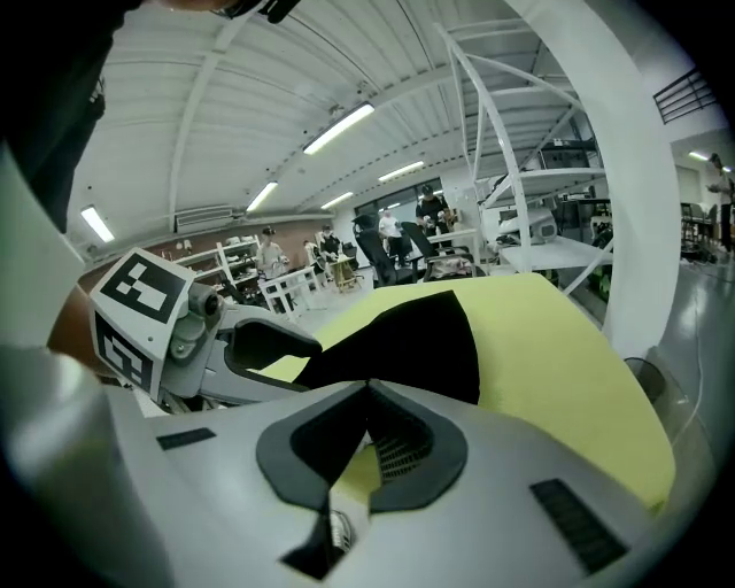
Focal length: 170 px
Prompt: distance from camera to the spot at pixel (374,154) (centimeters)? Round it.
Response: 345 centimeters

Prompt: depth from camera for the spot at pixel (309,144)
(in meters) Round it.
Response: 2.00 meters

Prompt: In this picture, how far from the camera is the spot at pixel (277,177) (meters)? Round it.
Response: 3.00 meters

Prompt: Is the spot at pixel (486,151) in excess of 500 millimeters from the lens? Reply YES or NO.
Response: YES

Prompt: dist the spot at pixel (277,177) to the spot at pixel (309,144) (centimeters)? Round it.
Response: 147 centimeters

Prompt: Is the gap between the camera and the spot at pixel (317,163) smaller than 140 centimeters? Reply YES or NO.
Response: NO

